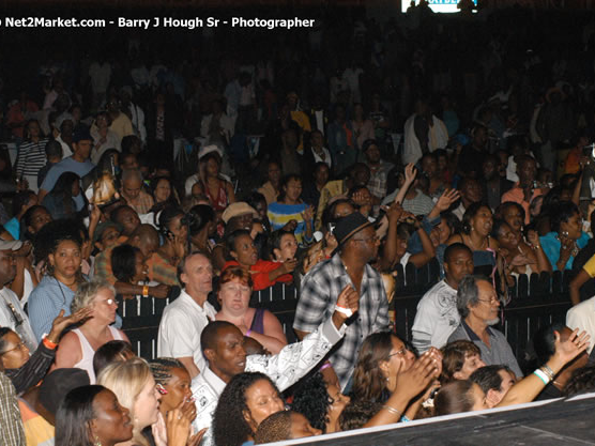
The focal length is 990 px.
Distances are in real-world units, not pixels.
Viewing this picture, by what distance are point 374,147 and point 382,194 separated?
2.25 feet

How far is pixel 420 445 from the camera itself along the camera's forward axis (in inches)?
102

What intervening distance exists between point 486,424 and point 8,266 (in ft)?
16.0

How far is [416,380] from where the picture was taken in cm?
439

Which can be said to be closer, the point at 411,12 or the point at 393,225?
the point at 393,225

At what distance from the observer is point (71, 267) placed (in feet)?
21.9

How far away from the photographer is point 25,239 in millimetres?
8689

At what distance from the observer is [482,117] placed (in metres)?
17.7

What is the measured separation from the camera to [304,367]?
5496 millimetres

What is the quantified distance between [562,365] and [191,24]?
17.7 meters

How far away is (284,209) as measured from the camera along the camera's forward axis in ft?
35.4

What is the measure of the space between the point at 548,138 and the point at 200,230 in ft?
32.8

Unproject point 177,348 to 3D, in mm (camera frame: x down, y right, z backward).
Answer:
(815, -783, -6439)

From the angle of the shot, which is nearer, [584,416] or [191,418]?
[584,416]

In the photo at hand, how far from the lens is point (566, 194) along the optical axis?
11.4 m

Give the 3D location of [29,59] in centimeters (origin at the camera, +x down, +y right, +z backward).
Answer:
(-337, -552, -2041)

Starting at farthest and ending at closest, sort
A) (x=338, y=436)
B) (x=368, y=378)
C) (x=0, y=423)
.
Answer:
1. (x=368, y=378)
2. (x=0, y=423)
3. (x=338, y=436)

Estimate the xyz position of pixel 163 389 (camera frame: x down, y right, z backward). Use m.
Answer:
(0.88, -0.70, -5.19)

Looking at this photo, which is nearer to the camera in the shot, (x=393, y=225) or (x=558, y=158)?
(x=393, y=225)

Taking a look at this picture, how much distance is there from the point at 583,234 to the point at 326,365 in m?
4.54

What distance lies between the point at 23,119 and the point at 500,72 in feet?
31.8

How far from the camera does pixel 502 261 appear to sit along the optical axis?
8.90 m

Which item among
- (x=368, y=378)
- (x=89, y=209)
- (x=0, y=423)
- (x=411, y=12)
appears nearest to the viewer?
(x=0, y=423)
